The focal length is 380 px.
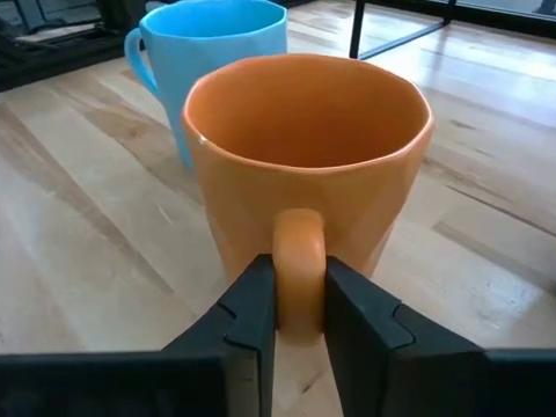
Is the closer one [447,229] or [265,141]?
[265,141]

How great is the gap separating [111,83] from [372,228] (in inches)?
13.99

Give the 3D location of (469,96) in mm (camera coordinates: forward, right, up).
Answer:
(345, 176, 102)

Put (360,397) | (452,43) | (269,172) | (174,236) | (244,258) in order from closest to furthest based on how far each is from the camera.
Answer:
(360,397) < (269,172) < (244,258) < (174,236) < (452,43)

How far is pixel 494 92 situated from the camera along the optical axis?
35.1cm

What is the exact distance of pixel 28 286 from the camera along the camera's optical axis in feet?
0.62

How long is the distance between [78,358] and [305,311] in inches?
2.65

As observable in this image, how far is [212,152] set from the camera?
10.8cm

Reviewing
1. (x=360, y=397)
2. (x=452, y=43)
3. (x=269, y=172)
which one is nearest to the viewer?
(x=360, y=397)

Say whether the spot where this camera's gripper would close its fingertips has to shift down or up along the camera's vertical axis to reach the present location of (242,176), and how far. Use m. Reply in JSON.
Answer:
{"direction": "up", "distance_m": 0.027}

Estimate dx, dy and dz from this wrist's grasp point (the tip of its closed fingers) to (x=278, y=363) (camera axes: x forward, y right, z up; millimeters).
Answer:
(49, -8, -47)

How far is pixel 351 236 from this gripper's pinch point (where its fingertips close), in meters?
0.02

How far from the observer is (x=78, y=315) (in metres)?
0.18

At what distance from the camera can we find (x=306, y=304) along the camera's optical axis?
0.308ft

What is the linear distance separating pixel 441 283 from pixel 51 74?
0.43 meters

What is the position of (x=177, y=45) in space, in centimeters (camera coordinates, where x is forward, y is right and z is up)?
(19.1, -5.2, 8.4)

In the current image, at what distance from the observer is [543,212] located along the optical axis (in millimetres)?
226

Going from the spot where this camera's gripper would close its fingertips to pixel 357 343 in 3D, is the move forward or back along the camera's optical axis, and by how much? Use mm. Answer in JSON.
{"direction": "back", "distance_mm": 34}

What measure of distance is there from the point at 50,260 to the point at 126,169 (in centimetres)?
8.7

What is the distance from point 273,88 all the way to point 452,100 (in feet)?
0.80

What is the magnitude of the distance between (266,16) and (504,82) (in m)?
0.26

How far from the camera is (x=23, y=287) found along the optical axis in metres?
0.19

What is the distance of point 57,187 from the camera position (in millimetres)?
253

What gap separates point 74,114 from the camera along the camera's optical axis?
0.34 meters

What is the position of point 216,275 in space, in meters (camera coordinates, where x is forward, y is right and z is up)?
(0.195, -0.032, -0.035)

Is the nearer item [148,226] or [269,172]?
[269,172]

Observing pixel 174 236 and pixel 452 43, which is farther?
pixel 452 43
